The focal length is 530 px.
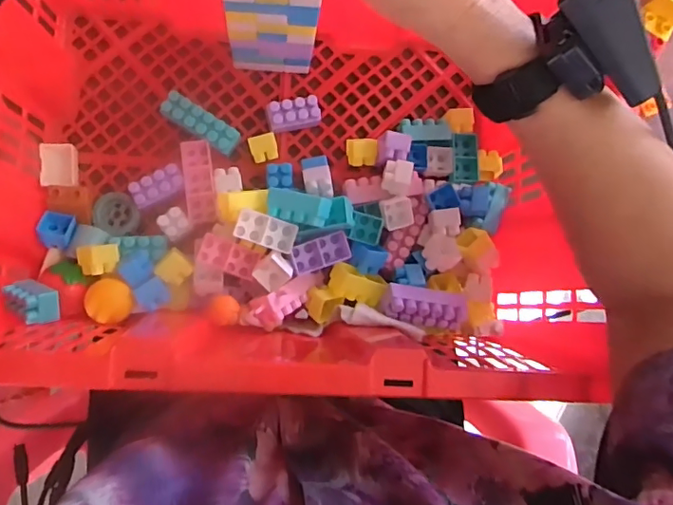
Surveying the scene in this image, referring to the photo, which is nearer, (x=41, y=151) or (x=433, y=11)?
(x=433, y=11)

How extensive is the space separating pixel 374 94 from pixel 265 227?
0.589 feet

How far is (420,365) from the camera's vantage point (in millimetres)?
324

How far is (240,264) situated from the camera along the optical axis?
1.423ft

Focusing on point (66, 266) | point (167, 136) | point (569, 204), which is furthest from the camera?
point (167, 136)

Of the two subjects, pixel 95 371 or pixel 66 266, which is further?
pixel 66 266

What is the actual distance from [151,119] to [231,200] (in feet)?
0.430

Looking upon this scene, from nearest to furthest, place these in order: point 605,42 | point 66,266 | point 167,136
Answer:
point 605,42, point 66,266, point 167,136

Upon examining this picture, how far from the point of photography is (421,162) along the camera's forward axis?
1.599ft

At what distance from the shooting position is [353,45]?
508mm

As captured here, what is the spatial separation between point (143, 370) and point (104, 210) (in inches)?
7.89

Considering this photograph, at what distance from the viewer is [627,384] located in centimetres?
29.2

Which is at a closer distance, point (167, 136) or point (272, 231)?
point (272, 231)

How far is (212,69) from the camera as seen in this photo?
0.482m

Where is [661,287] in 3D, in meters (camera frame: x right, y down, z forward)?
(0.179, 0.019, 0.295)

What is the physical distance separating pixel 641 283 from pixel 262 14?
317mm

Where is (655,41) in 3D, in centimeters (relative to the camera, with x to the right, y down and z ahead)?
(26.6, -17.7, 44.7)

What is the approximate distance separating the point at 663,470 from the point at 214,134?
38.8 centimetres

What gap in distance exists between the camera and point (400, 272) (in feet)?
1.481

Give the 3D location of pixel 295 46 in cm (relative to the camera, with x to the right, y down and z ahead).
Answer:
(-3.5, -17.5, 44.5)

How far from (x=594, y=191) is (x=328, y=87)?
28.1cm

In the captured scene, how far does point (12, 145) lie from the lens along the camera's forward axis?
40.5 cm

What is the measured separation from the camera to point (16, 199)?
16.14 inches
